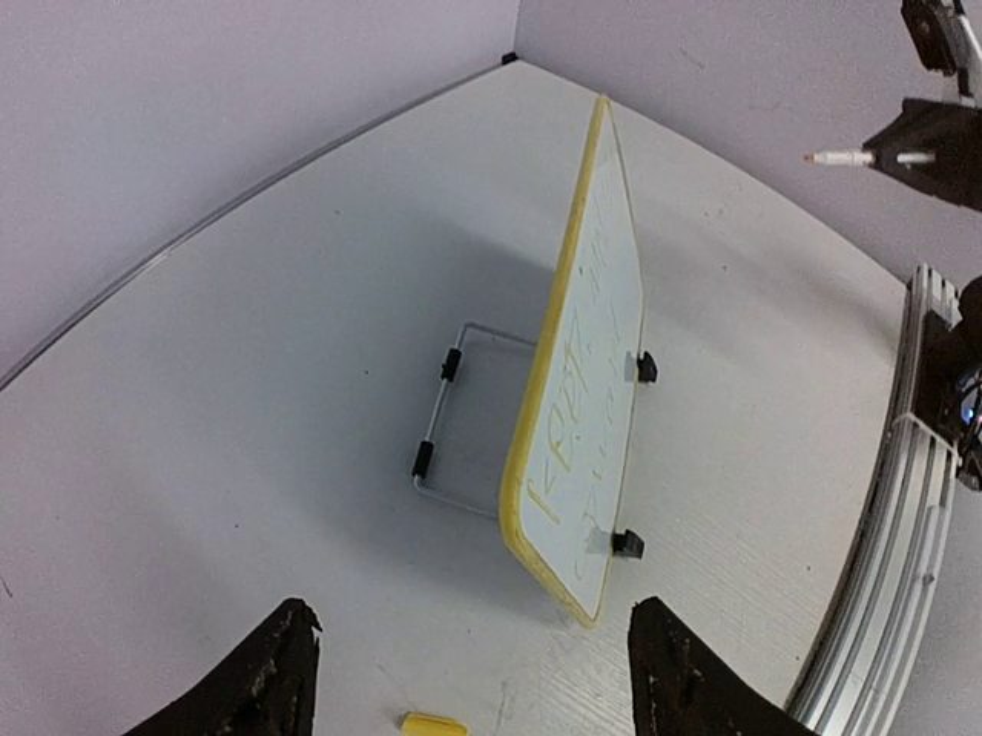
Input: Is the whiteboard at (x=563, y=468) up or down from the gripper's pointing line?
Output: down
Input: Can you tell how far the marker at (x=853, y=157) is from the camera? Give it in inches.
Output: about 10.0 inches
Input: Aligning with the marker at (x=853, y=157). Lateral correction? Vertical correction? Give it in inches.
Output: right 9.3 inches / up 3.6 inches
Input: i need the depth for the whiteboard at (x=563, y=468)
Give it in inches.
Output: about 8.4 inches
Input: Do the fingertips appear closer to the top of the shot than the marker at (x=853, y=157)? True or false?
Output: false
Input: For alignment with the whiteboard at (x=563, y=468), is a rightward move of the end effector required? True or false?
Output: true
